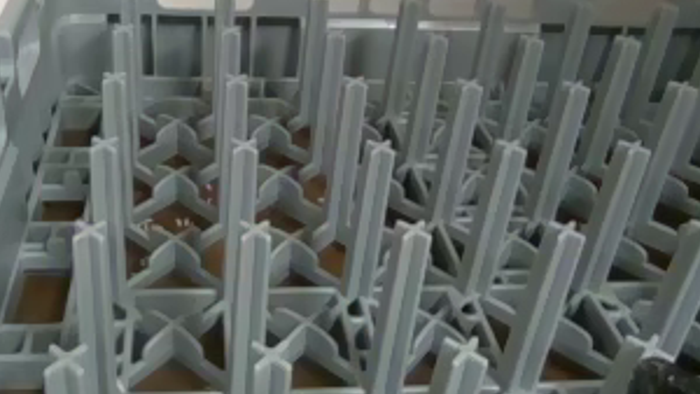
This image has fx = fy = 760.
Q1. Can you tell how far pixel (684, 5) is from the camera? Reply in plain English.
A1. In this image, the depth of pixel (684, 5) is roughly 21.6 inches.

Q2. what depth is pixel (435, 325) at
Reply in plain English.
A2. Measured from the camera, pixel (435, 325) is 12.9 inches away.

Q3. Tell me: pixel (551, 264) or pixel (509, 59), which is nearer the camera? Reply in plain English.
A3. Looking at pixel (551, 264) and pixel (509, 59), the camera sits closer to pixel (551, 264).

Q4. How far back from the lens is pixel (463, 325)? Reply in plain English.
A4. By my estimate, pixel (463, 325) is 13.1 inches from the camera.

